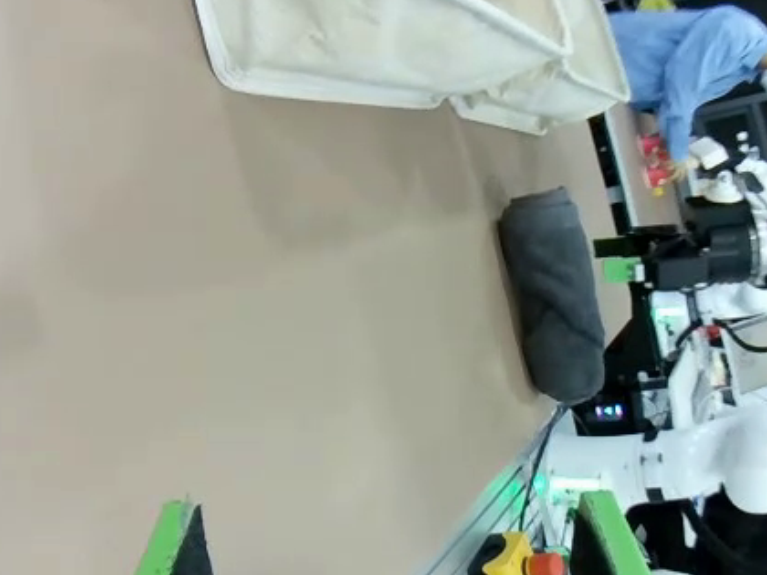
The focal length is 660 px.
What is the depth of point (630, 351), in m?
2.007
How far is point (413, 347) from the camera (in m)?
0.471
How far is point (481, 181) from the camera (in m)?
0.626
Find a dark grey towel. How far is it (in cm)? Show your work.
Location: (550, 292)
Endpoints: (533, 194), (576, 403)
Size in the image = √((576 − 533)² + (403 − 194)²) = 213 px
Actual size ≈ 20.9 cm
Distance = focal length × actual size ÷ size in the image = 660 × 20.9 ÷ 213 = 64.8 cm
